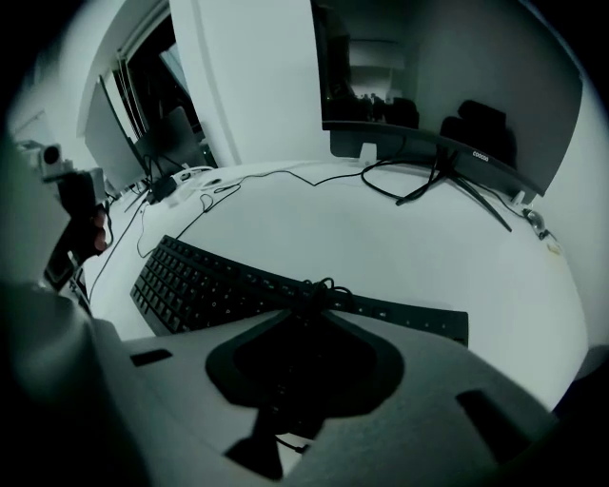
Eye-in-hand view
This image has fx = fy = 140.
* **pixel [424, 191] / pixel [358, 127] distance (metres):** 0.179
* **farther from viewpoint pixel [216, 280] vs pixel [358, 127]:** pixel [358, 127]
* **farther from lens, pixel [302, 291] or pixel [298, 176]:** pixel [298, 176]
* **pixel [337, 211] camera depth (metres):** 0.229
